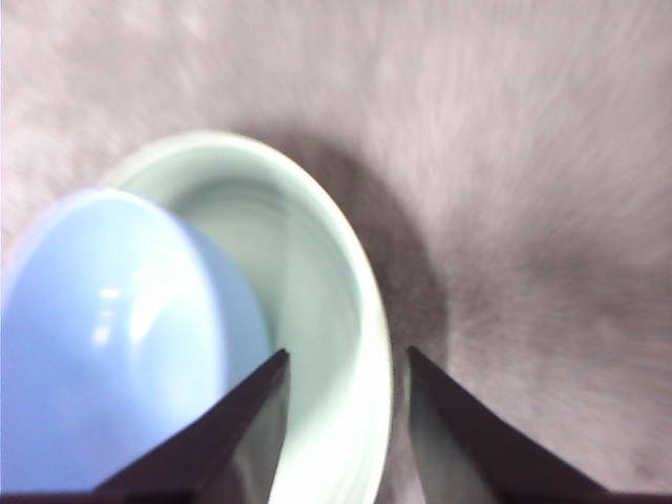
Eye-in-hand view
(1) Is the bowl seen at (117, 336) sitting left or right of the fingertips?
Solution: left
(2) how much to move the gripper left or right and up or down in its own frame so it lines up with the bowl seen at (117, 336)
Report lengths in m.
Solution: 0.107 m left and 0.046 m down
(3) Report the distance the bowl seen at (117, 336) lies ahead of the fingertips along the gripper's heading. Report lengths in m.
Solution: roughly 0.089 m
